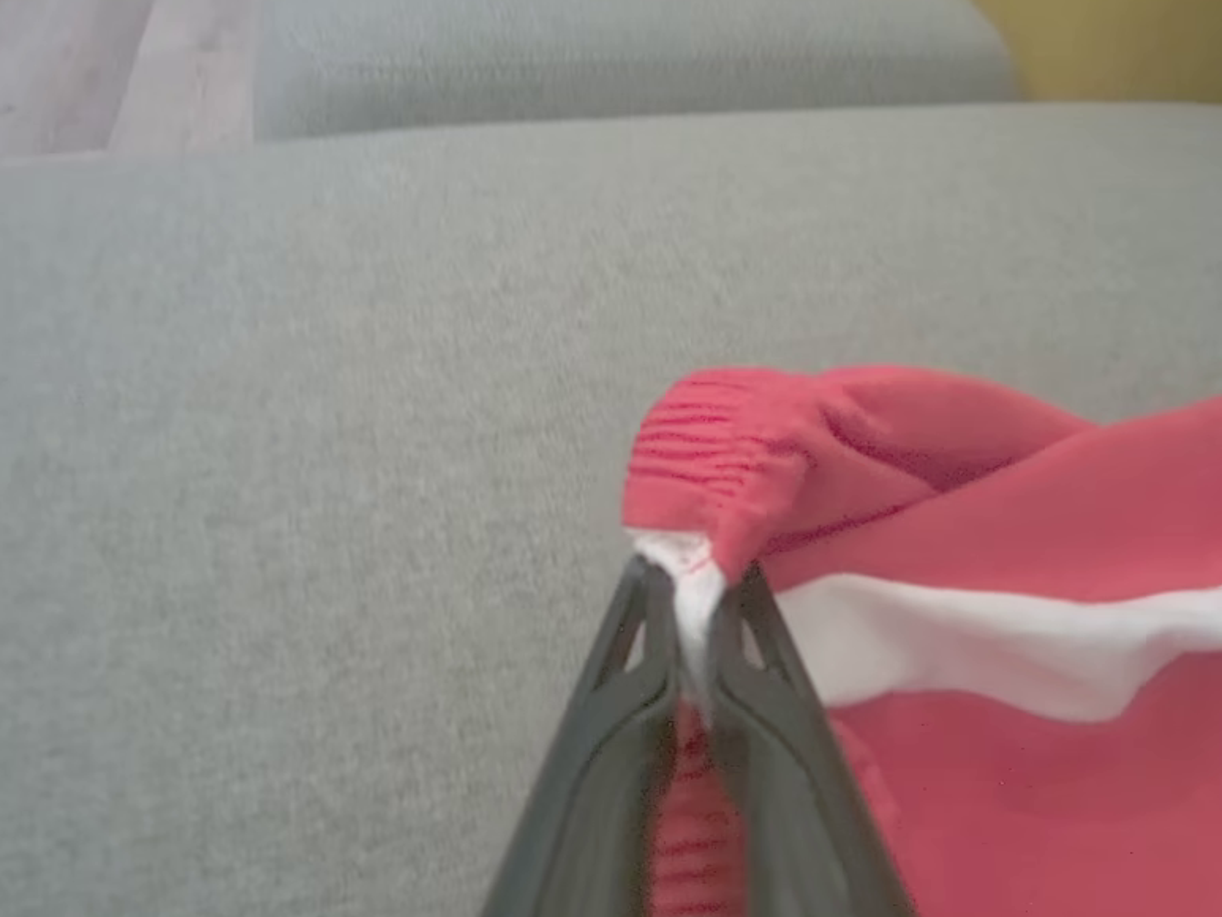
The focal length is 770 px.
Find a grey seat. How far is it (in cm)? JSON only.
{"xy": [456, 8], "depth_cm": 47.1}
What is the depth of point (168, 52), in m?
1.162
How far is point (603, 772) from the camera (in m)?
0.071
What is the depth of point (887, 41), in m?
0.543
